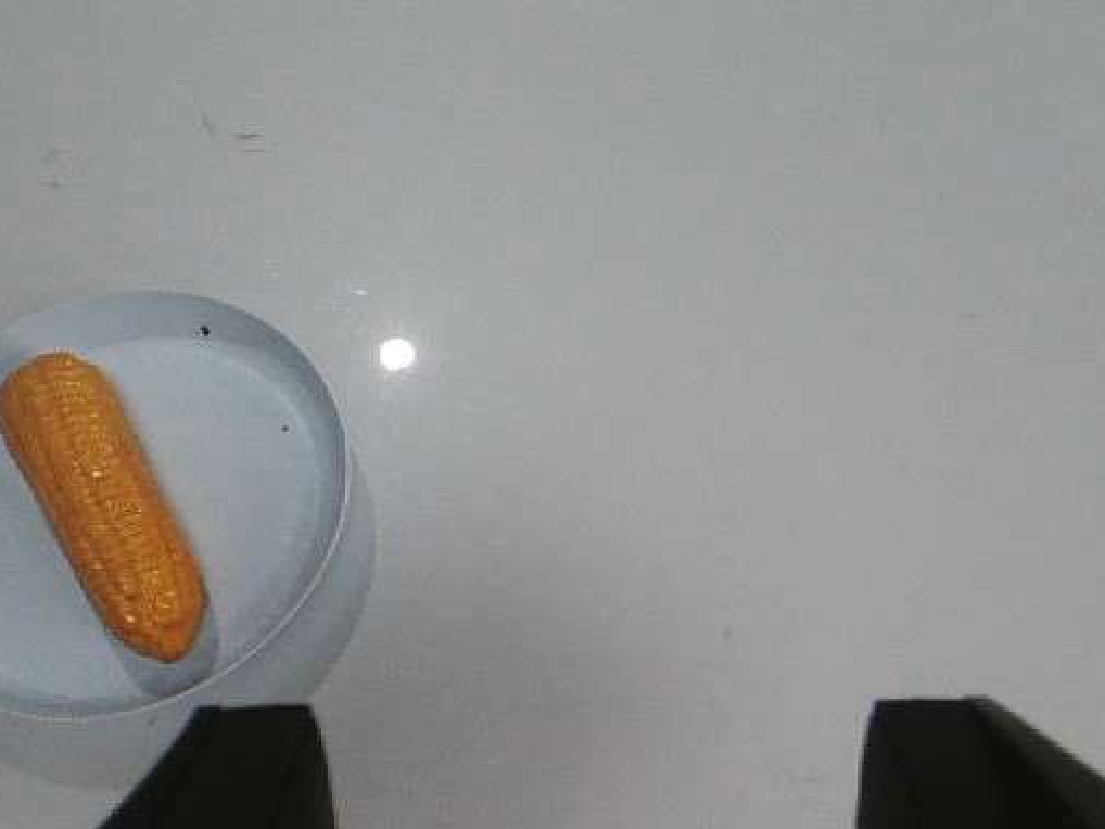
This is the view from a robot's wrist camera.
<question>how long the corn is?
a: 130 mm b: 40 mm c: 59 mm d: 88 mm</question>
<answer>a</answer>
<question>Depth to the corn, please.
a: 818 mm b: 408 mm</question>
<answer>b</answer>
